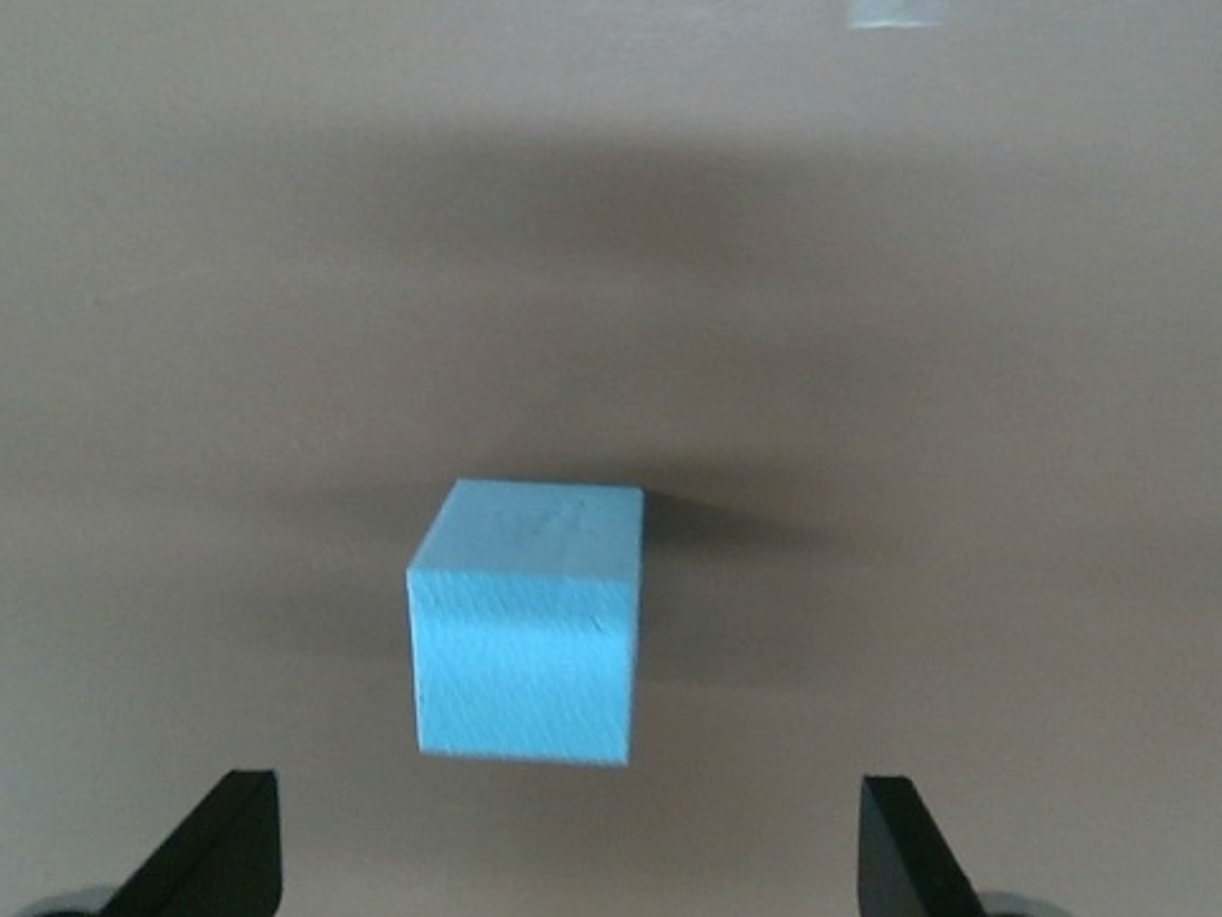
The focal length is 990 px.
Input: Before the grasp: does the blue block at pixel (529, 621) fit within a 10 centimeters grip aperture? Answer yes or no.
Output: Yes.
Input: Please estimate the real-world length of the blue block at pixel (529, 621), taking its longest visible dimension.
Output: ~8.3 centimeters.
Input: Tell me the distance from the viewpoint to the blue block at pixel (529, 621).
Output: ~24.6 centimeters.
